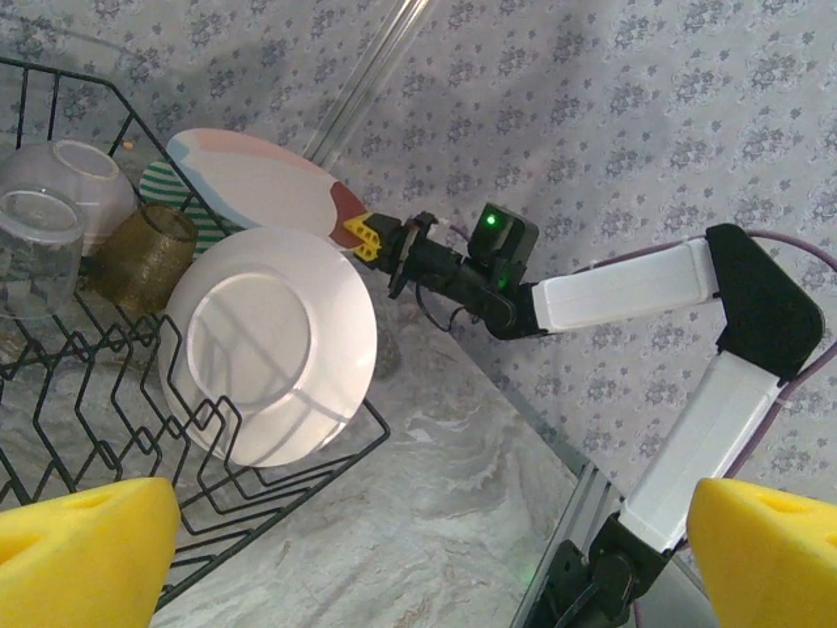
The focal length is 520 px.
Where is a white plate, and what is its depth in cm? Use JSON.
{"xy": [271, 308], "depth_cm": 40.6}
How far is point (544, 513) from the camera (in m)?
0.665
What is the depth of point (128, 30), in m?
0.568
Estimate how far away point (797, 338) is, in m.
0.406
